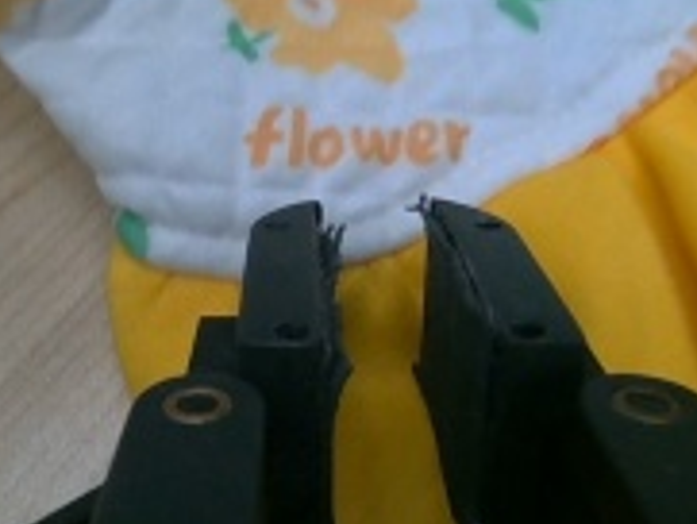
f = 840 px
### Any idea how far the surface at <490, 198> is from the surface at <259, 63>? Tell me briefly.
Roughly 3.3 cm.

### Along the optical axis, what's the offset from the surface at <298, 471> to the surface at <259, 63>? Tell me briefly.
The surface at <259, 63> is 2.3 cm farther back.

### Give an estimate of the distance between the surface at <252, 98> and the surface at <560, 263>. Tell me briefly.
Around 4.1 cm, point to point.

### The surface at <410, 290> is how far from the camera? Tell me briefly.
10.0 cm from the camera.

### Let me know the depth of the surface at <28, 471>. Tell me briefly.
The surface at <28, 471> sits about 10.8 cm away.

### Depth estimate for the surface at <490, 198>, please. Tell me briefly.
10.4 cm, roughly.

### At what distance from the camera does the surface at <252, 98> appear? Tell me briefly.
Roughly 9.9 cm from the viewpoint.

